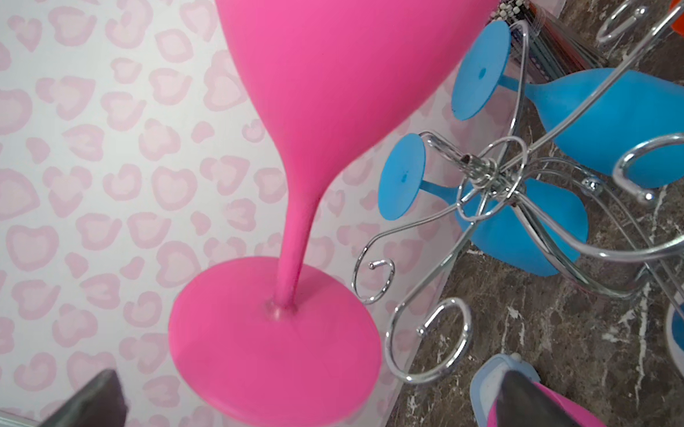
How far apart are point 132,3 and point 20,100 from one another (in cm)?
21.4

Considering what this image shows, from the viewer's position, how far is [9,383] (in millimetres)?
577

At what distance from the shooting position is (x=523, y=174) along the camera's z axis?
0.770ft

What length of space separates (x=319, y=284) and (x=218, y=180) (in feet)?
1.715

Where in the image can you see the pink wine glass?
(354,2)

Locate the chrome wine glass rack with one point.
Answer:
(493,177)

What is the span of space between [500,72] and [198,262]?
53.6 centimetres

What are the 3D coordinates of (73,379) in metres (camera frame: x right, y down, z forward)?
(-0.425, 0.244, 0.607)

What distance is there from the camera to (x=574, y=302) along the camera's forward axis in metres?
0.534

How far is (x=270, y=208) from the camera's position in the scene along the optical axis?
0.669 m

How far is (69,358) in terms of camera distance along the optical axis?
23.64 inches

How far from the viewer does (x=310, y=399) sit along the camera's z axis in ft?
0.384

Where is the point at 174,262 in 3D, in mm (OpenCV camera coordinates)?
(-279, 74, 631)

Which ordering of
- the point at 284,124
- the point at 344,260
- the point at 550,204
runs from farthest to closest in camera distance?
the point at 344,260
the point at 550,204
the point at 284,124

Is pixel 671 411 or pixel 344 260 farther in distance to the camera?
pixel 344 260

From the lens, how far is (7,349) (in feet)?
1.867

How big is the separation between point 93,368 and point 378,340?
0.654 m

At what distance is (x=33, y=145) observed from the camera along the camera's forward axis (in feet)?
1.766

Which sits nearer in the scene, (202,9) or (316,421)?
(316,421)
